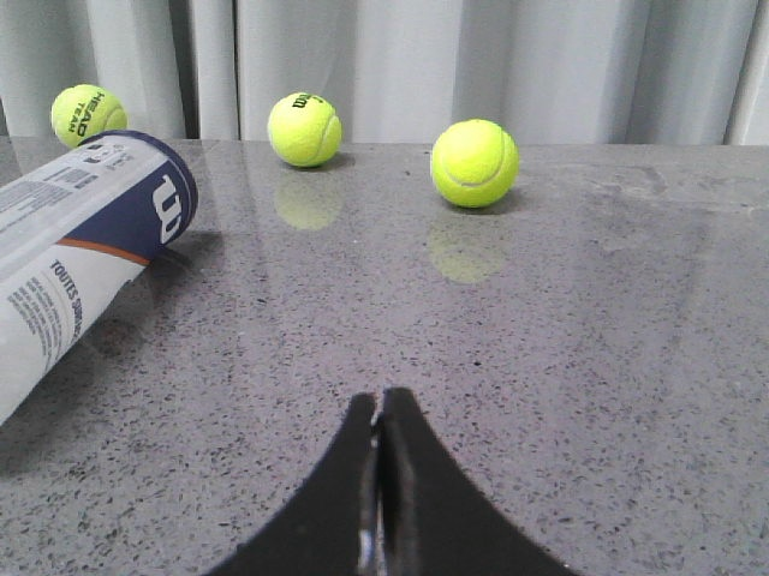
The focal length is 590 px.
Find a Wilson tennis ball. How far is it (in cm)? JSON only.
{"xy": [474, 159], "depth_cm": 43.3}
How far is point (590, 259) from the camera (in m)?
0.378
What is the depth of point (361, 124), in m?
0.664
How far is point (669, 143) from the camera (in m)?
0.660
